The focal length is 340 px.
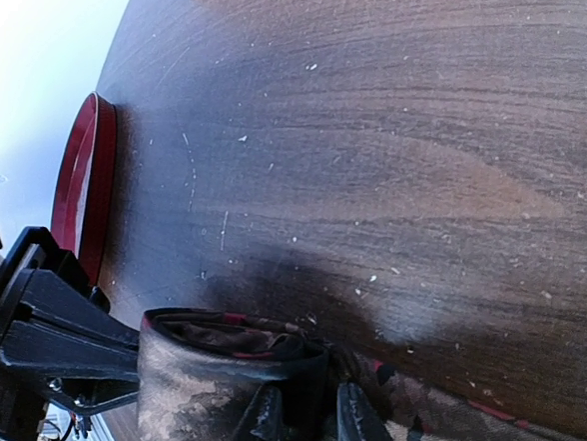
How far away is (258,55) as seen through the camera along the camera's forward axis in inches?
6.29

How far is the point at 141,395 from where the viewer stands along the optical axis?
96 mm

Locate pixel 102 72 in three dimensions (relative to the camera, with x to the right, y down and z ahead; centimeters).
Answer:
(-32.9, -25.1, 48.0)

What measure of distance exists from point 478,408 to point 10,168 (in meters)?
0.673

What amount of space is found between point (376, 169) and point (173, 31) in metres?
0.256

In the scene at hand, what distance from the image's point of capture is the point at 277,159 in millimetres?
138

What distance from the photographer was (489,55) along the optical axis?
81mm

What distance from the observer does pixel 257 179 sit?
0.145m

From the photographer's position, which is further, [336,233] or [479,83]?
[336,233]

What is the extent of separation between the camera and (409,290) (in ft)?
0.303

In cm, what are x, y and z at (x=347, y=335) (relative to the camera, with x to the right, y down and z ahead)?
(1.7, 3.7, 10.5)

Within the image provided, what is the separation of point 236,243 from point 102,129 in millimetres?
246

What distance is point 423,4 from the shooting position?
0.321ft

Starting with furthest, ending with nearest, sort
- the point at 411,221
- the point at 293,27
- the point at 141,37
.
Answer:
the point at 141,37 → the point at 293,27 → the point at 411,221

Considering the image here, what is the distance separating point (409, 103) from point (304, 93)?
0.049 m

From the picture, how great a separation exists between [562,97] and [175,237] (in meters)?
0.192

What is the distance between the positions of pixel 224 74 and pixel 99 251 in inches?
8.58

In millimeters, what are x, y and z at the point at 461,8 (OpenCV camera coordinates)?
(55, -70, 88)

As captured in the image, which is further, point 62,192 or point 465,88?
point 62,192

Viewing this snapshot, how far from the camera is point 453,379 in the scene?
3.10 inches

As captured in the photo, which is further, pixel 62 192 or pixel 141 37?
pixel 62 192

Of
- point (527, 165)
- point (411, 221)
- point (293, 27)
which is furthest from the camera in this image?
point (293, 27)

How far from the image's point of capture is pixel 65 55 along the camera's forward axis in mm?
471
